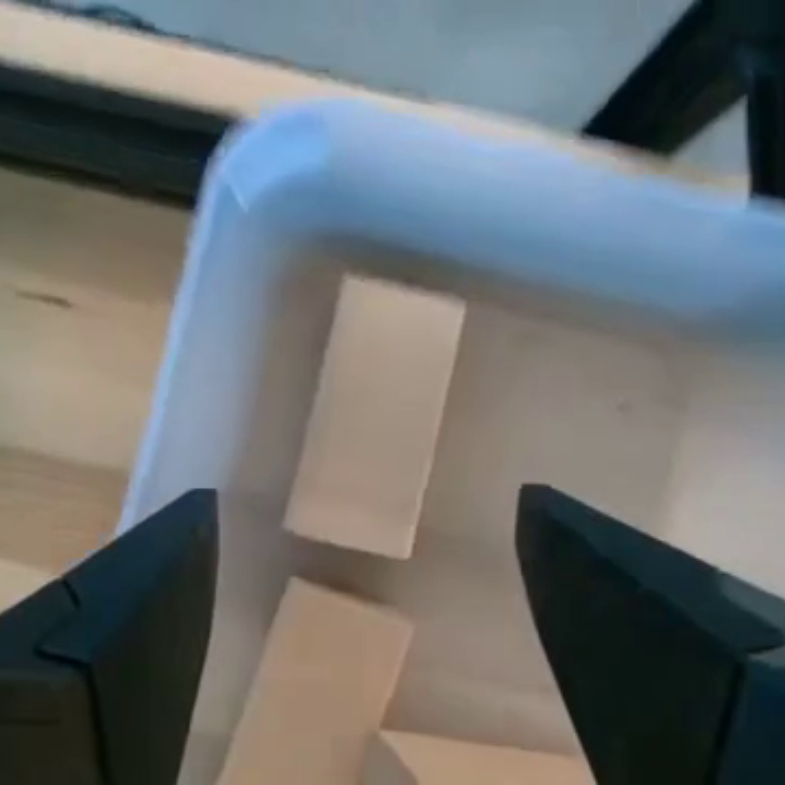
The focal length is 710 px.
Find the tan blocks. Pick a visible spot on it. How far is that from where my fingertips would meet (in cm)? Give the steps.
Where the fingertips would meet: at (377, 514), depth: about 10.9 cm
Tan blocks: at (373, 415), depth: about 16.4 cm
Forward = object depth - fingertip depth = 16.4 - 10.9 = 5.5 cm
Right of the fingertips: about 0.4 cm
Down from the fingertips: about -1.4 cm
Straight-line distance = sqrt(forward^2 + right^2 + down^2) = sqrt(5.5^2 + 0.4^2 + (-1.4)^2) = 5.7 cm
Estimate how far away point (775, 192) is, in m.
0.160
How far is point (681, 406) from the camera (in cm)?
18.0
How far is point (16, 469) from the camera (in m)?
0.181
